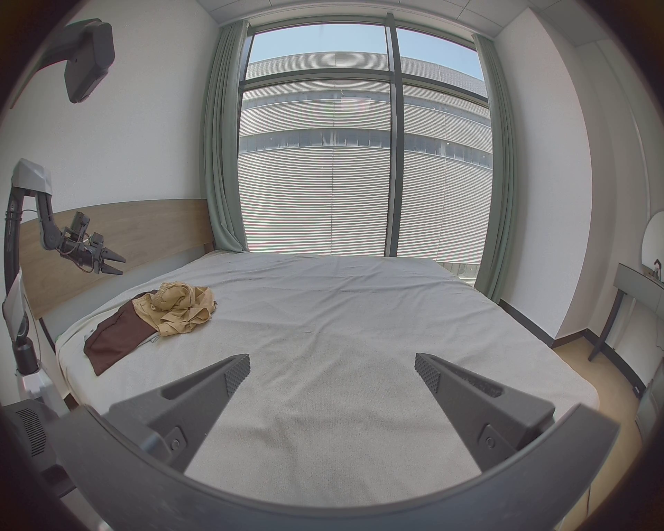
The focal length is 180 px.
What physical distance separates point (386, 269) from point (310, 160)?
1.08 metres

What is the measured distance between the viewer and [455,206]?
1328 mm

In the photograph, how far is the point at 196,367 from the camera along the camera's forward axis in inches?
13.93

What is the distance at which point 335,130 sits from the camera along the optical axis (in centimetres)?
130.1

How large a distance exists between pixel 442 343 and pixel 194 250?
1719mm

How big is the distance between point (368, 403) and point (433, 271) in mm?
1050

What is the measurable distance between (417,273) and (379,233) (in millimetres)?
610

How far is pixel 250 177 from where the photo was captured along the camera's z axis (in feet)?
4.61

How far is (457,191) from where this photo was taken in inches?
50.81

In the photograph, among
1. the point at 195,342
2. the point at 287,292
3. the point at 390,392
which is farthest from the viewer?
the point at 287,292

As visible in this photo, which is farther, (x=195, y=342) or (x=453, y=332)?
(x=453, y=332)

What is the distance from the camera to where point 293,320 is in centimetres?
58.8

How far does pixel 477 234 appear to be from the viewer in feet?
4.50

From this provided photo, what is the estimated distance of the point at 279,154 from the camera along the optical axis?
135.7 centimetres

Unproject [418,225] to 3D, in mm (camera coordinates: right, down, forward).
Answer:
(734, -329, 1400)

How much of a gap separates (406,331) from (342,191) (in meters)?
1.25

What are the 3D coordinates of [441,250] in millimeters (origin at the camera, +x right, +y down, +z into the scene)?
(980, -133, 1446)

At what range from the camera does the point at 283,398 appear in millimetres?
314

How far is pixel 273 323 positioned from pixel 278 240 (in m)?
1.11

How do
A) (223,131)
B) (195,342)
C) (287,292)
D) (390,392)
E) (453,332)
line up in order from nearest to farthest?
(390,392), (195,342), (453,332), (287,292), (223,131)

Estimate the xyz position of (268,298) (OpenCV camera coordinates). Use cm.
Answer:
(-26.8, 13.9, 72.6)

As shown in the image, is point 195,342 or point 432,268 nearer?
point 195,342

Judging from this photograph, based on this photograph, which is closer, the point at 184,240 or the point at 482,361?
the point at 482,361
